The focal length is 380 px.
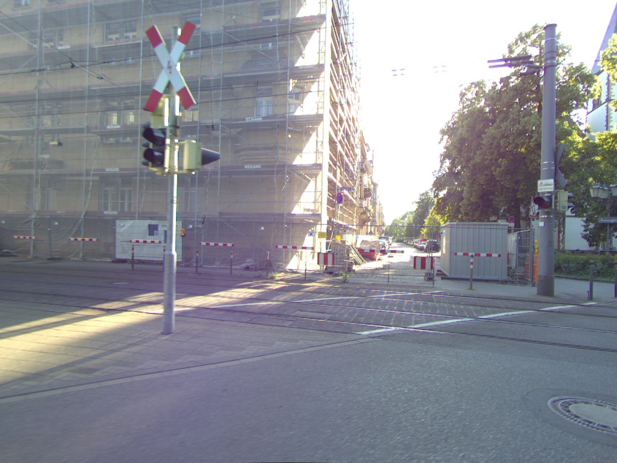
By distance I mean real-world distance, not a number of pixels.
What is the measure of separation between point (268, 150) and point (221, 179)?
332 centimetres

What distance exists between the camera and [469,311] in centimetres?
769

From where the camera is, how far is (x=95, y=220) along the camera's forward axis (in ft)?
64.6

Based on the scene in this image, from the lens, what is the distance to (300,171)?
1675 cm

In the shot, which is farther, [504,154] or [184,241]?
[504,154]

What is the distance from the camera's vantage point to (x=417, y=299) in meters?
9.10

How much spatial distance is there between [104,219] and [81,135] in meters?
4.21

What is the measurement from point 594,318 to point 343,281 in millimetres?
6531

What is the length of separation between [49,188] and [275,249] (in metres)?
14.4

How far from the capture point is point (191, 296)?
27.0ft

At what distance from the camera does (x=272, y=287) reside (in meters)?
10.1

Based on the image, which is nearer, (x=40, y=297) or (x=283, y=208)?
(x=40, y=297)

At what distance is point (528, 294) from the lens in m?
10.4

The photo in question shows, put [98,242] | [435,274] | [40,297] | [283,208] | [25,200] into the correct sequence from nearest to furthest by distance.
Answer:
[40,297] < [435,274] < [283,208] < [98,242] < [25,200]

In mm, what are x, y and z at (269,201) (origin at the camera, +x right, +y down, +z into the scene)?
(-1856, -1364, 17891)

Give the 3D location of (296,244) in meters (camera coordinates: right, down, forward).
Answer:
(-0.50, 0.50, 15.44)

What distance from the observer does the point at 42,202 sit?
20871mm

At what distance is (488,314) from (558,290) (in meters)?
5.90

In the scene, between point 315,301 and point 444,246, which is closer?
point 315,301

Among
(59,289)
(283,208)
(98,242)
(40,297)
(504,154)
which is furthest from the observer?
(504,154)

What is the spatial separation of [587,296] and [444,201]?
4111 cm

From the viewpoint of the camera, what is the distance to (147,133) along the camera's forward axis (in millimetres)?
5177

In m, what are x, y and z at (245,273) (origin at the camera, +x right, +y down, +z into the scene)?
(-2.34, 1.48, 13.90)
